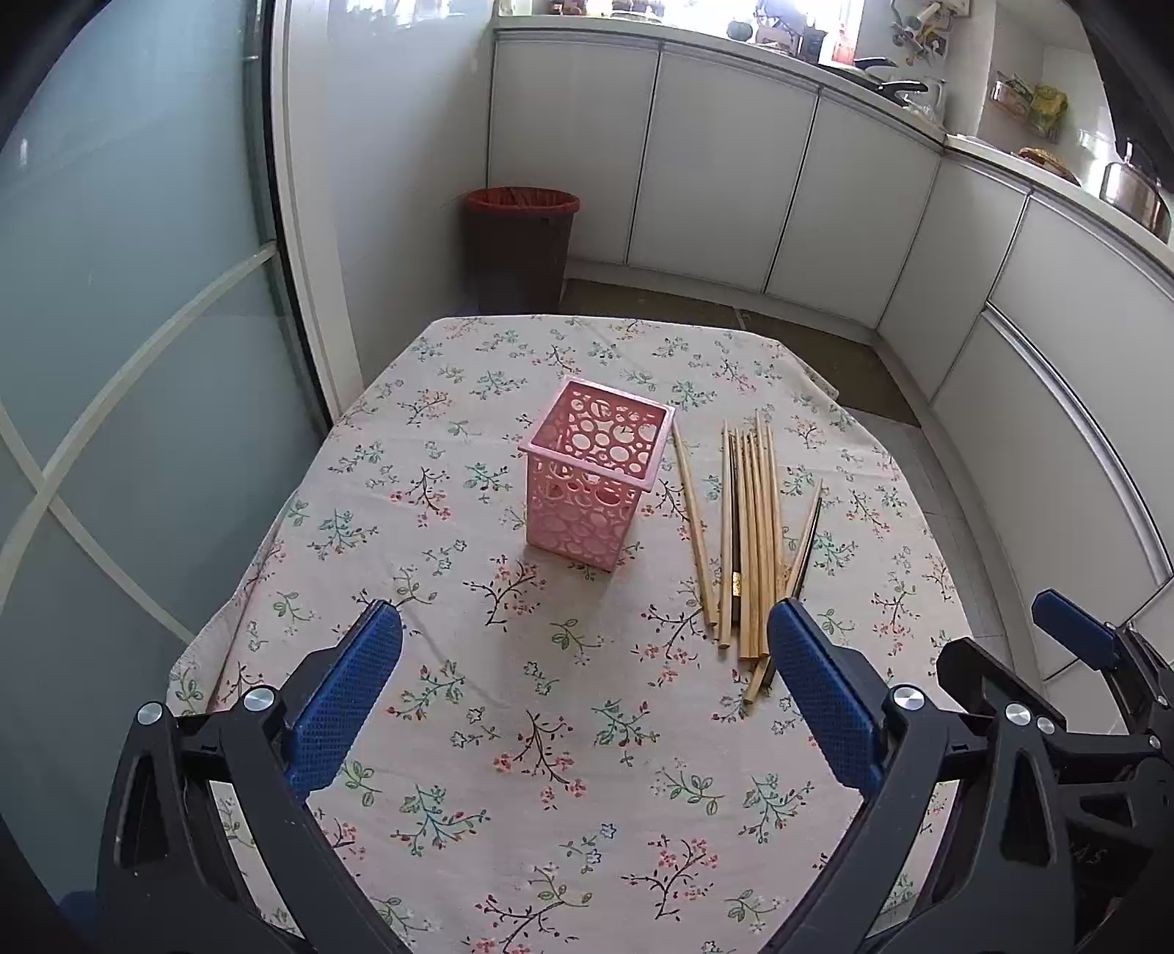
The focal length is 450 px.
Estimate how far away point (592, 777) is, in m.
0.223
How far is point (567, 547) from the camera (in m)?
0.312
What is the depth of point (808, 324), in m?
1.208
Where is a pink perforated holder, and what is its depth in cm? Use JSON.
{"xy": [596, 445], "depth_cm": 32.7}
